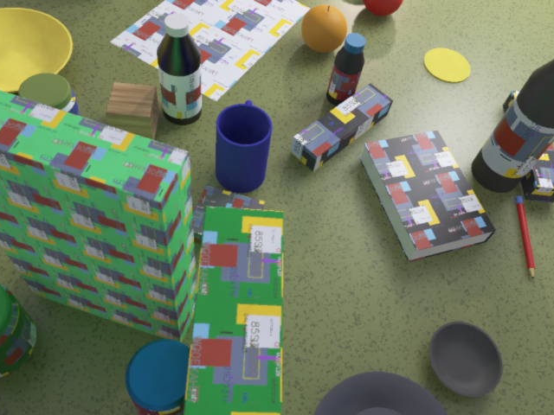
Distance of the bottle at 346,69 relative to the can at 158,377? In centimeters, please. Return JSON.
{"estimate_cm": 51.9}
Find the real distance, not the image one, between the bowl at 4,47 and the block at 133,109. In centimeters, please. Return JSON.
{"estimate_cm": 27.5}
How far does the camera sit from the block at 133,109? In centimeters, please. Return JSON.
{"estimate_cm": 73.9}
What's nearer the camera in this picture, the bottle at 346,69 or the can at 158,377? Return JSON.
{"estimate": "can"}
